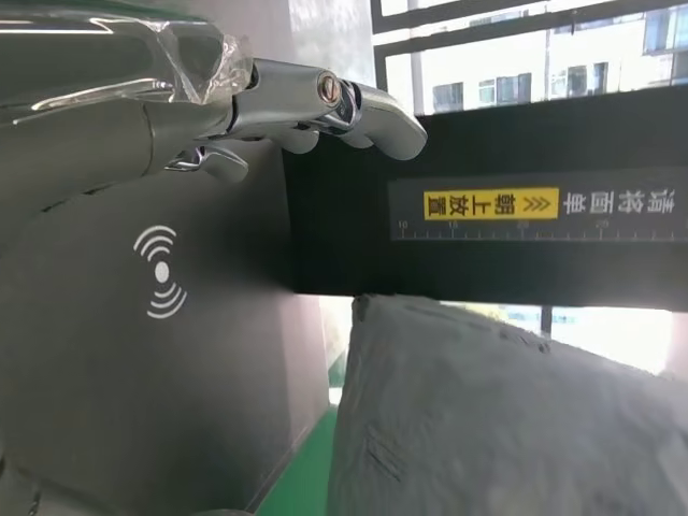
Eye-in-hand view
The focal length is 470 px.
distance camera to the surface at column 432, row 158:
357 millimeters
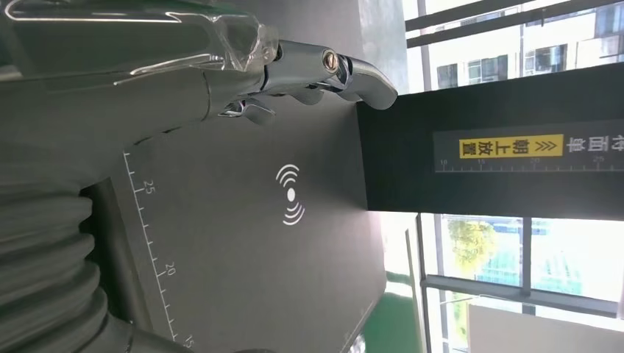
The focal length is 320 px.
distance camera to the surface at column 461, row 234:
3344 millimeters
